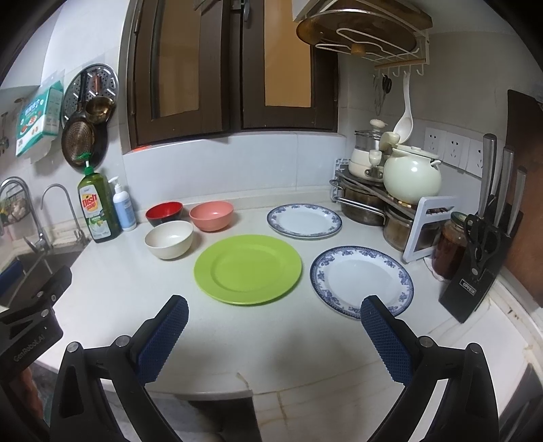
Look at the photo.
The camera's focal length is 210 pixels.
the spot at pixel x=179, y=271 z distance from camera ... 41.6 cm
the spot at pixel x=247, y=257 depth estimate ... 45.4 cm
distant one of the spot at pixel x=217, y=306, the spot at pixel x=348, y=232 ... the spot at pixel x=348, y=232
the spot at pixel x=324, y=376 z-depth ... 22.6 cm
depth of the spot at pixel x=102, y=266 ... 41.3 cm
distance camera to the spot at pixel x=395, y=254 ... 45.9 cm
